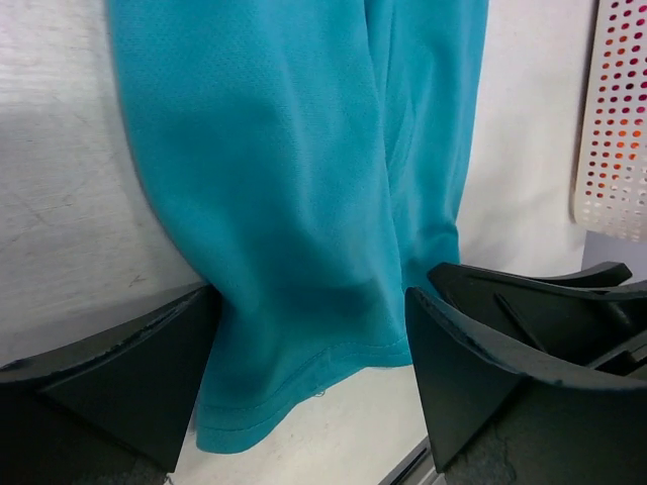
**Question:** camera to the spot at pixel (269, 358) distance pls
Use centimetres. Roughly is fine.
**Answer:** Around 16 centimetres.

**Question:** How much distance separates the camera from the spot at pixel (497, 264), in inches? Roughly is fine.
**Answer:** 14 inches or so.

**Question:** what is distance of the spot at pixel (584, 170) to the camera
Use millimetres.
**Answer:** Somewhere near 446 millimetres.

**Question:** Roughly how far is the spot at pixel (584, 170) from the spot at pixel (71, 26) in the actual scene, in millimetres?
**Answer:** I'd say 501 millimetres.

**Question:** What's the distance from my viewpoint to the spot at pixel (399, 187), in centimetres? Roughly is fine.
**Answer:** Its depth is about 20 centimetres.

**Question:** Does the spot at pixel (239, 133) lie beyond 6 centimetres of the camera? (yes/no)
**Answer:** yes

